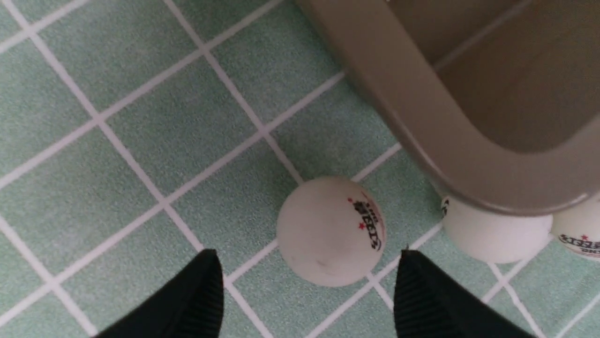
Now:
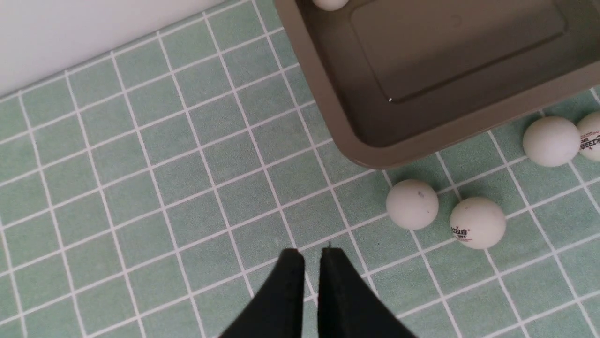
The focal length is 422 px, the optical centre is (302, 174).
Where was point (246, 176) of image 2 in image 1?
[127, 231]
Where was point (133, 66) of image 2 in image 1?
out of view
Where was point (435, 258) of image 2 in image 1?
[521, 282]
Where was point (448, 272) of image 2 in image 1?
[544, 298]
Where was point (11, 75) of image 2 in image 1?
out of view
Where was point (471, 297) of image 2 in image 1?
[580, 325]
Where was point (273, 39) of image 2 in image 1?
out of view
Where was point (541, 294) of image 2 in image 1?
out of view
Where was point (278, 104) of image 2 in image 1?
[153, 47]
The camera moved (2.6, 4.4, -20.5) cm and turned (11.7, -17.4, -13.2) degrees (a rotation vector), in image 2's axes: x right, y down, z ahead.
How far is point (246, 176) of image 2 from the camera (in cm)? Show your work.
In image 1: (127, 231)
Lens distortion: small
Corrected for the turn = (127, 231) rotated by (-11.7, 17.4, 13.2) degrees = (242, 288)
Disparity in y = 288 - 176 = 112 px
Pixels from centre = 288 - 174 = 114 px
Depth = (focal length * move down - pixels from centre * move ahead) / disparity = (422 * 4.4 - 114 * (-20.5)) / 112 = (1856.8 - (-2337)) / 112 = 4193.8 / 112 = 37.4 cm
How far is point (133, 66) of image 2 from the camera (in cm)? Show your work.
In image 1: out of view, so can't triangulate
Depth ~ 40.2 cm
